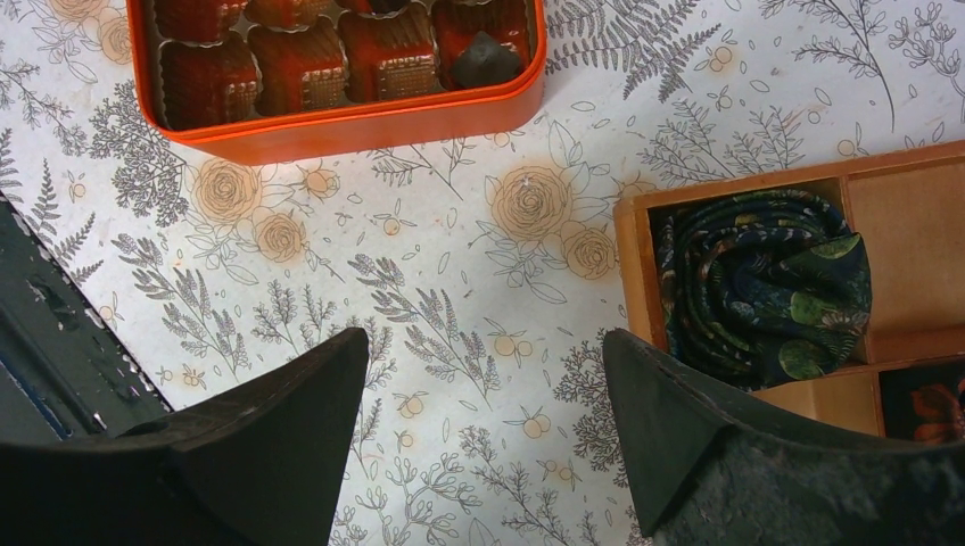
lateral gap from the gripper to the wooden compartment box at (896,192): 0.207 m right
the dark green patterned roll left-right relation to gripper: Right
tool tip to the dark green patterned roll along axis: 0.054 m
range to the wooden compartment box: 0.246 m
